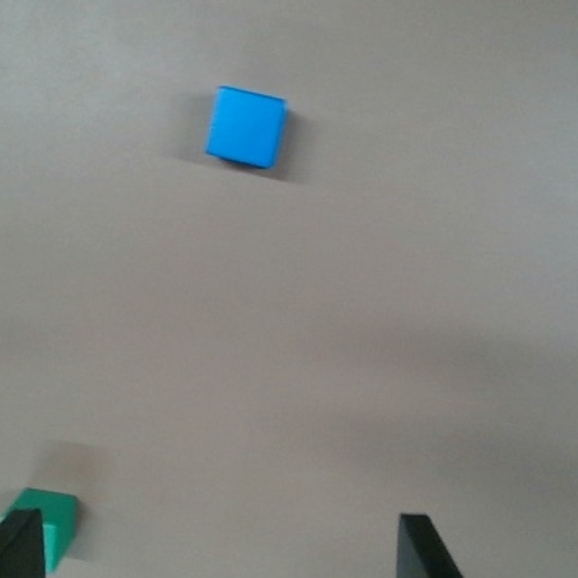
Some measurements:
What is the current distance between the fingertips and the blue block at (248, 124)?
around 330mm
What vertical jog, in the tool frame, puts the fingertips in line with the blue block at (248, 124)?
up 158mm
